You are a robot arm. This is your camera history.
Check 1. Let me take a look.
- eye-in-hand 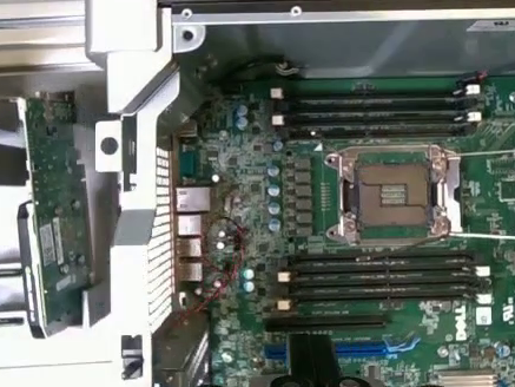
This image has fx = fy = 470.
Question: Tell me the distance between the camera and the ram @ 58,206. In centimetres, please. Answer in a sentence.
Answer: It's about 31.6 cm away.

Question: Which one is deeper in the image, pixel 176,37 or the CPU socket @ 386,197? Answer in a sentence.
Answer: It's the CPU socket @ 386,197.

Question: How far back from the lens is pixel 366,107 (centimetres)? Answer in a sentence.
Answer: It's 35.6 cm away.

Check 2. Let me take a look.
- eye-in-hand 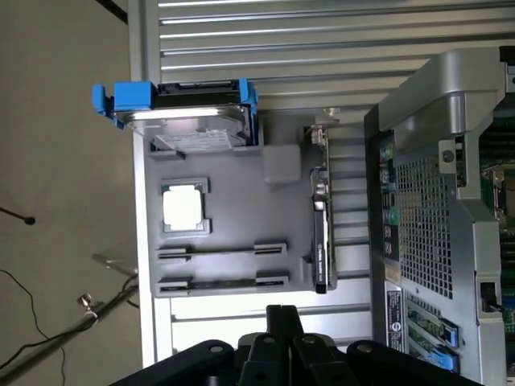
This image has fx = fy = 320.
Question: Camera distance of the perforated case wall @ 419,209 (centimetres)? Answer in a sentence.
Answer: The depth is 27.8 cm.

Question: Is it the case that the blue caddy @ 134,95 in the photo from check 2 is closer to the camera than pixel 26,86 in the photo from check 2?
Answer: Yes

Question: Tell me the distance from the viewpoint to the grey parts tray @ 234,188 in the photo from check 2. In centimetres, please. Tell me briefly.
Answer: Looks like 37.1 cm.

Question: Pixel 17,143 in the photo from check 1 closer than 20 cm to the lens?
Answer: No

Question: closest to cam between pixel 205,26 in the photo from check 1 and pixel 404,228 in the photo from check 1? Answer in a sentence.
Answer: The closer one is pixel 205,26 in the photo from check 1.

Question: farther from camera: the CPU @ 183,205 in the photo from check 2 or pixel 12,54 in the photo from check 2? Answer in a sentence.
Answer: Pixel 12,54 in the photo from check 2 is more distant.

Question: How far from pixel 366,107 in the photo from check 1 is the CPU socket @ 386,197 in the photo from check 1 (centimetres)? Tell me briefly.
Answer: Close to 7.1 cm.

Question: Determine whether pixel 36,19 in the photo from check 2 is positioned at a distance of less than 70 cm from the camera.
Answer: No

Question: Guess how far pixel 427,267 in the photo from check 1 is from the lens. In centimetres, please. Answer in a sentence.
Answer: That's 35.3 cm.

